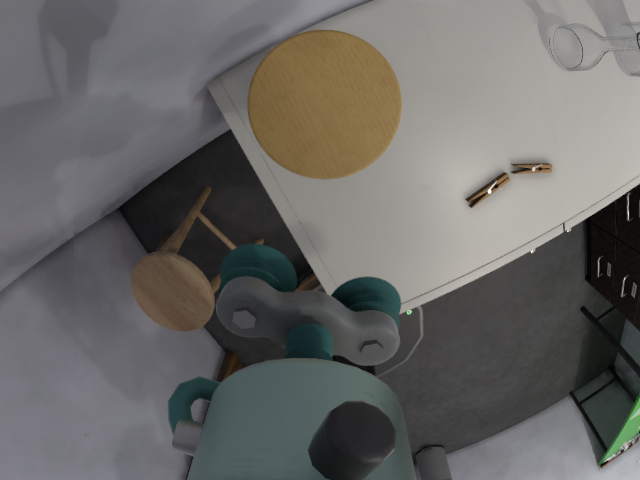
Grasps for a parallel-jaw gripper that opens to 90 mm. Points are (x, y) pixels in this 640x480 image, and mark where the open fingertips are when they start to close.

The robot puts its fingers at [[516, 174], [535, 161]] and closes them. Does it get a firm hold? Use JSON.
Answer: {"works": false, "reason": "too_narrow"}

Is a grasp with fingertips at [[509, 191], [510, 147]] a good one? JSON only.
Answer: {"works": false, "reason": "blocked"}

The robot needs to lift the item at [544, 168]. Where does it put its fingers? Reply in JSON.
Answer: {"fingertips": [[530, 181], [531, 155]]}

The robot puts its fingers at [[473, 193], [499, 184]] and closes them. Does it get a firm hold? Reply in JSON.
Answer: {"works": false, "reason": "too_narrow"}

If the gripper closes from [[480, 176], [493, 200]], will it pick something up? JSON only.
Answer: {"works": true}

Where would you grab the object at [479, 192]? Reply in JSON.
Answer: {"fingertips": [[482, 178], [492, 198]]}

